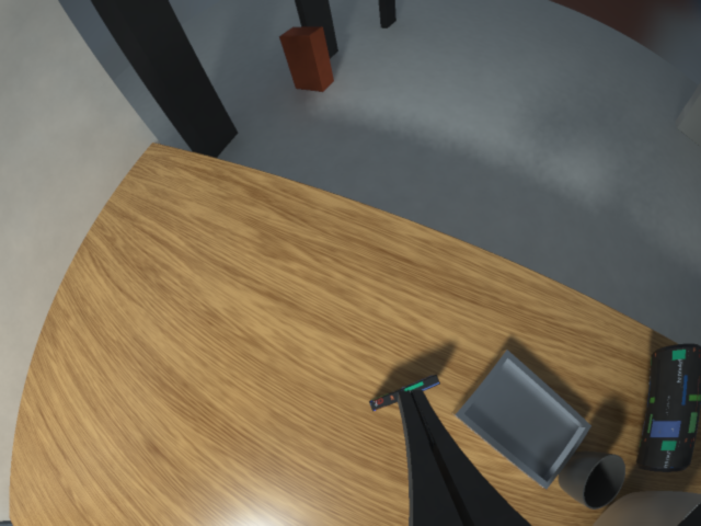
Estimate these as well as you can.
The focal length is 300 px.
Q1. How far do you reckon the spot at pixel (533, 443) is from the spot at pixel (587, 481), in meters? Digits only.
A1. 0.085

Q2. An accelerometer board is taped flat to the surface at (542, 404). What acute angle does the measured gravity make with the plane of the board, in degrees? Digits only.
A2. 89

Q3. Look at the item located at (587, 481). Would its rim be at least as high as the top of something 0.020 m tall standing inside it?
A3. Yes.

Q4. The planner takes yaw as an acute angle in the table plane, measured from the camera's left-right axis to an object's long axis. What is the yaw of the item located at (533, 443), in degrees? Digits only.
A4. 45

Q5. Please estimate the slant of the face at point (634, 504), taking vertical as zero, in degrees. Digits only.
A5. 10

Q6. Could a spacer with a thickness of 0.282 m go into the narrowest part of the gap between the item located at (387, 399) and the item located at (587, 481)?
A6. No.

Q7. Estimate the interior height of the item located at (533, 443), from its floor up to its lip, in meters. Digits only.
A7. 0.010

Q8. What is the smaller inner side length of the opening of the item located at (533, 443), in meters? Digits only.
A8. 0.058

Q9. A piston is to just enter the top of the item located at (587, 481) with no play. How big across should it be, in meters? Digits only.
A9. 0.046

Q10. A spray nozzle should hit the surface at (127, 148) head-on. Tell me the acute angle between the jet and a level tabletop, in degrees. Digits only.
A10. 0

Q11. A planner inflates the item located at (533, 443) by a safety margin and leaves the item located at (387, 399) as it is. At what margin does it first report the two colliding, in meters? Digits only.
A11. 0.028

